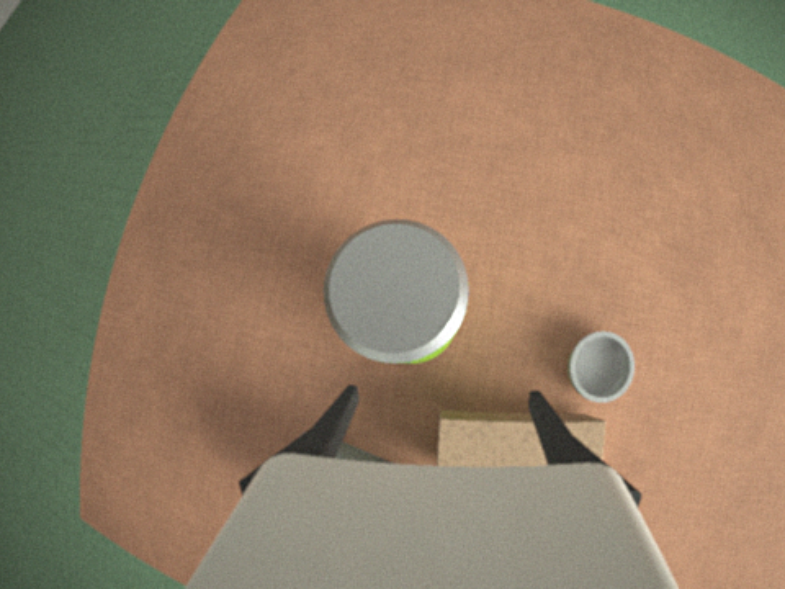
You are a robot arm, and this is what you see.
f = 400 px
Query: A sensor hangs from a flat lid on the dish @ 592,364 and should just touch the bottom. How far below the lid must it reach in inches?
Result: 0.5 inches.
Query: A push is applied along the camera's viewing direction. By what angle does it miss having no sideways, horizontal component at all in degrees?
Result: 12°.
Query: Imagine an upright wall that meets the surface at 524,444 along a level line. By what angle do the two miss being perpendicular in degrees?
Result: 0°.
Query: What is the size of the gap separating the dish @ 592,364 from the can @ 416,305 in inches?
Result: 3.4 inches.
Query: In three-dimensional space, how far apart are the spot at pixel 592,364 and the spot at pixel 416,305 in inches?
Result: 6.9 inches.
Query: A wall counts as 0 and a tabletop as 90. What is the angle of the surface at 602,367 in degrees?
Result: 90°.
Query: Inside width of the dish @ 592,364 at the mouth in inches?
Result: 1.8 inches.
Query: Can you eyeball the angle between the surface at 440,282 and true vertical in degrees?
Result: 90°.
